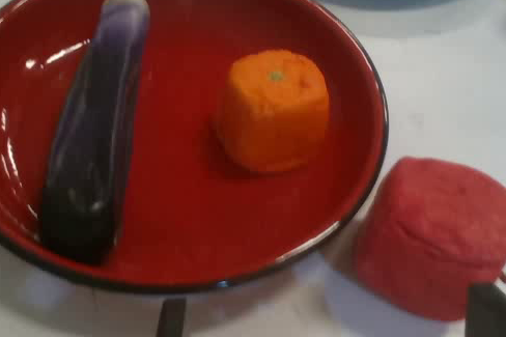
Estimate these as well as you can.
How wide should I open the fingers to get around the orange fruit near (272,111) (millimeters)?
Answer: Maybe 64 mm.
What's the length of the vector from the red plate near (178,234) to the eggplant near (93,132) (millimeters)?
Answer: Roughly 71 mm.
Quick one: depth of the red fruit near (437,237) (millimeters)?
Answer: About 276 mm.
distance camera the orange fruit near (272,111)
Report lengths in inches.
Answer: I'd estimate 13.1 in.
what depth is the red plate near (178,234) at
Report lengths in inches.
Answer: Somewhere near 13.4 in.
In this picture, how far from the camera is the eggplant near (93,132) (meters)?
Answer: Close to 0.331 m.
